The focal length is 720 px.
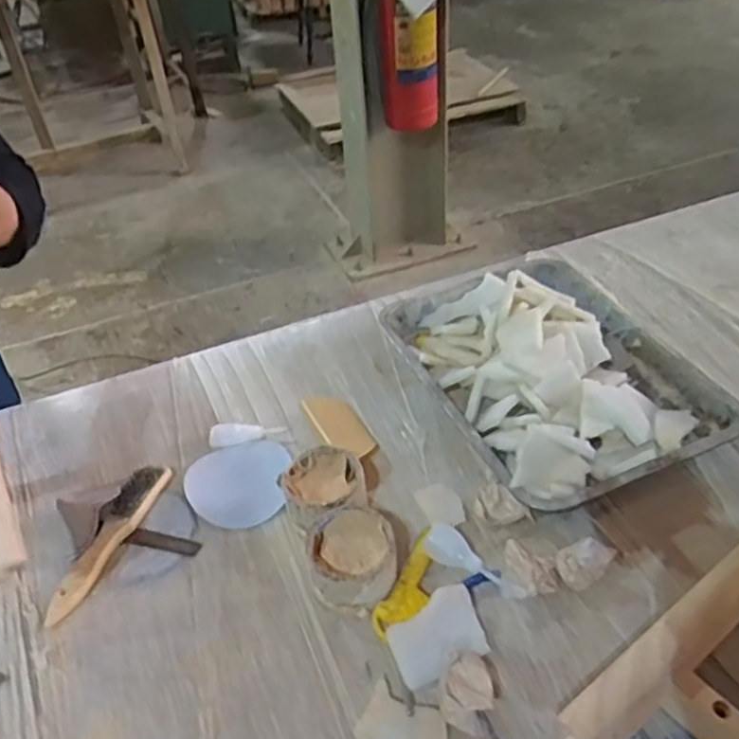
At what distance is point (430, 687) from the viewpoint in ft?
1.934

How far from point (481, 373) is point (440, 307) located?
0.570 ft

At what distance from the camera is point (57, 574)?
0.699 meters

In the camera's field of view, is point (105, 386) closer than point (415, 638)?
No

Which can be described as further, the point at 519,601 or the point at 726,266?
the point at 726,266

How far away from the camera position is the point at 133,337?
218.7 cm

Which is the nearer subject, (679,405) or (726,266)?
(679,405)

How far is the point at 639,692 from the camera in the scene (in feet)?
1.713

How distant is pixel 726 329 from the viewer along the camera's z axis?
927 mm

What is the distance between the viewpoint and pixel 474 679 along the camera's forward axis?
0.563 meters

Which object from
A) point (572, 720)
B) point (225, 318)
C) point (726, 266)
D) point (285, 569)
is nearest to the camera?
point (572, 720)

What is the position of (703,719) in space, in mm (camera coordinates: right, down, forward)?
(263, 275, 541)

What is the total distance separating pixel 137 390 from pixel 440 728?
1.829 ft

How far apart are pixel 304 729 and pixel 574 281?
65.4 centimetres

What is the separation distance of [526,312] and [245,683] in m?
0.515

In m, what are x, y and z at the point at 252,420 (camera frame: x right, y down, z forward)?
(-0.139, 0.061, 0.857)

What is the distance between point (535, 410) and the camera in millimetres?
795

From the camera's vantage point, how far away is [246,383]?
2.973 feet

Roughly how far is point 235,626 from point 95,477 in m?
0.259

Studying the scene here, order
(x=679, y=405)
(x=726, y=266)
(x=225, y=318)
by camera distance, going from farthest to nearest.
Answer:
(x=225, y=318) > (x=726, y=266) > (x=679, y=405)

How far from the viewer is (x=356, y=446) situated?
0.807 metres

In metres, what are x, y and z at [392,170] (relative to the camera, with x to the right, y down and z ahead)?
(0.072, -0.600, 2.204)

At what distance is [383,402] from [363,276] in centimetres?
150.5
